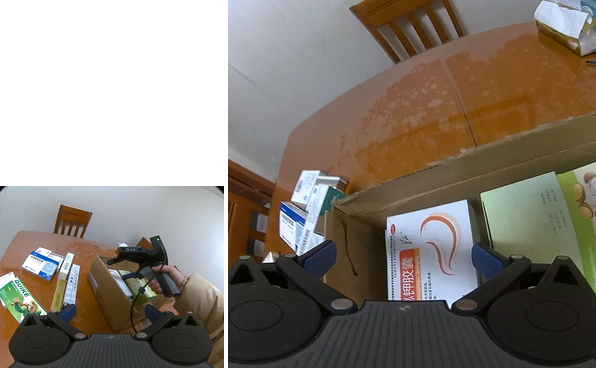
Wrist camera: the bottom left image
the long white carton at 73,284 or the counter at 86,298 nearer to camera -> The long white carton.
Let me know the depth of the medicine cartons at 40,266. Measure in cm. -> 27.6 cm.
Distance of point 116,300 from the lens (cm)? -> 26.2 cm.
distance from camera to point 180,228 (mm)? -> 1067 mm.
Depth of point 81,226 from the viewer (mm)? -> 1076 mm.
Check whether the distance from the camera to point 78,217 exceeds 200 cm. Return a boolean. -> False
